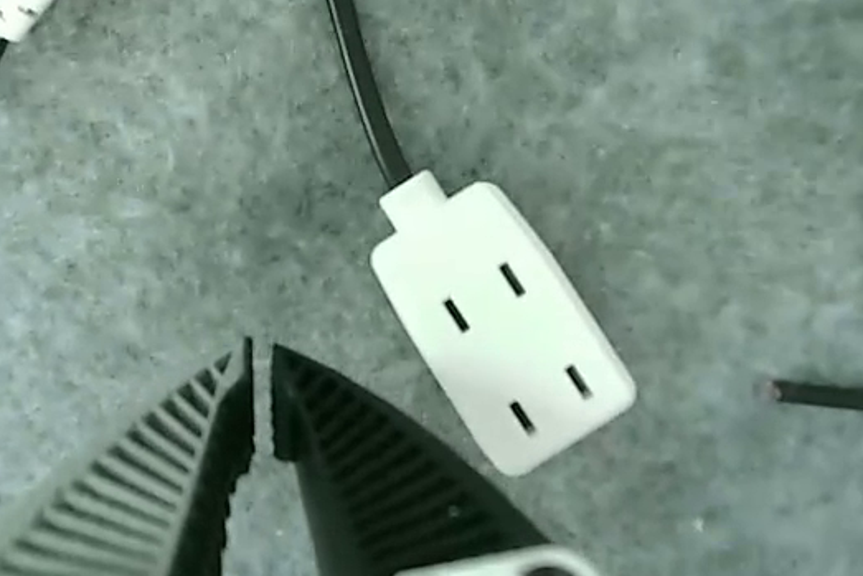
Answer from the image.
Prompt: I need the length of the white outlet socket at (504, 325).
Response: 2.0 inches

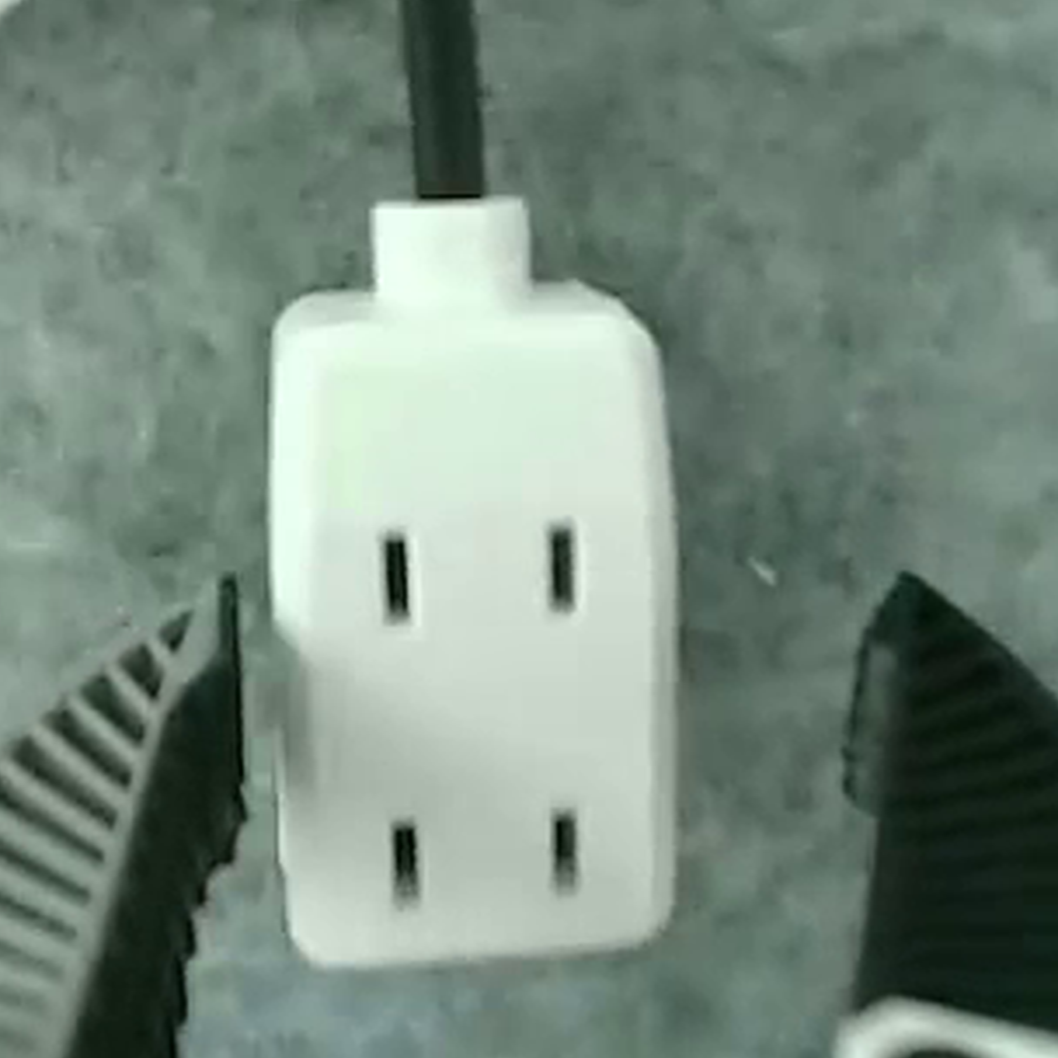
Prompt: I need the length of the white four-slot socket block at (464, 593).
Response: 2.4 inches

